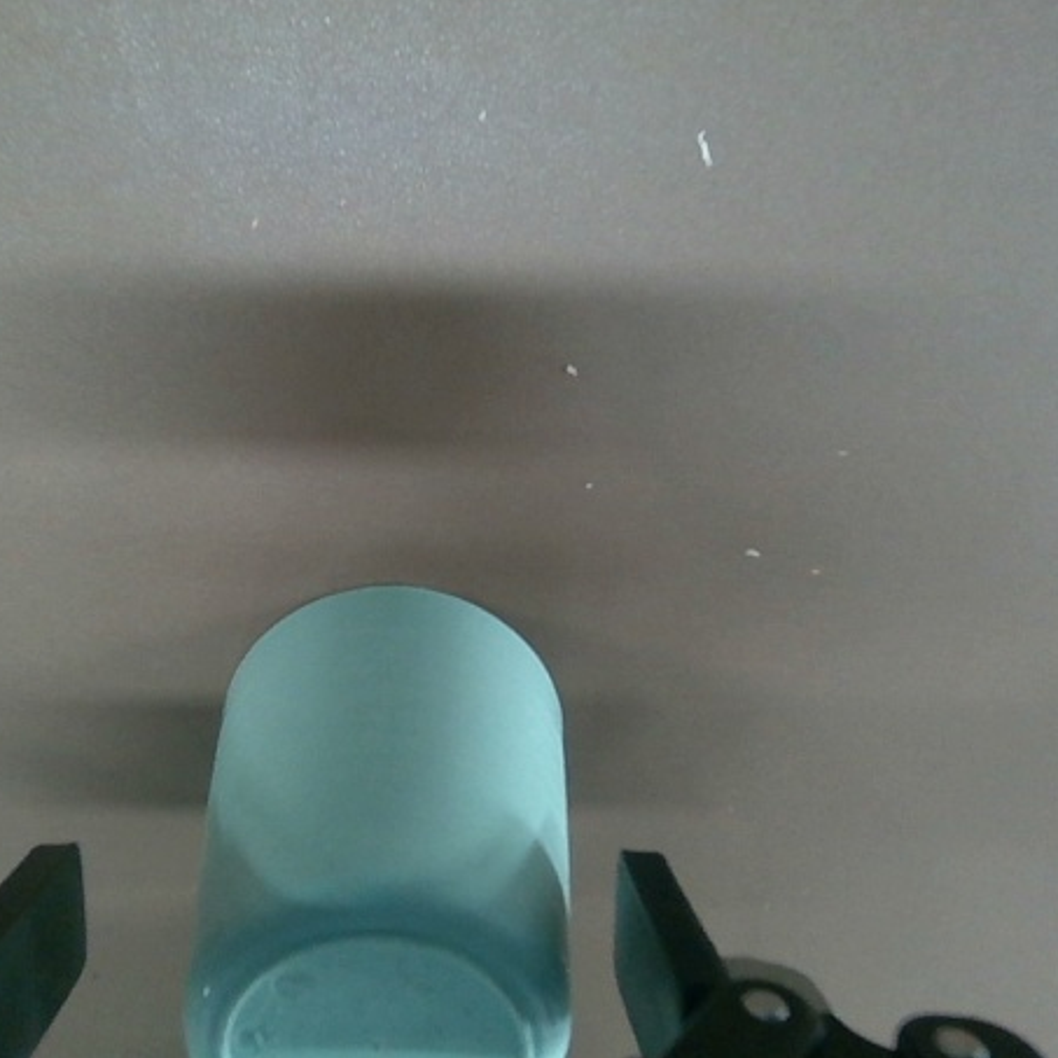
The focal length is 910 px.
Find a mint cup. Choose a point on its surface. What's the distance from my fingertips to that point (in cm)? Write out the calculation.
Where the fingertips would meet: pixel (359, 872), depth ≈ 16.4 cm
Mint cup: pixel (384, 923), depth ≈ 11.7 cm
Ahead = object depth − fingertip depth = 11.7 − 16.4 = -4.7 cm
Right of the fingertips ≈ 0.6 cm
Down from the fingertips ≈ -1.0 cm
Total distance = √(ahead² + right² + down²) = √((-4.7)² + 0.6² + (-1.0)²) = 4.8 cm
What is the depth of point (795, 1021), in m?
0.101
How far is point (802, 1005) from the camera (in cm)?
10.4
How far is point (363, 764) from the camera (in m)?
0.145
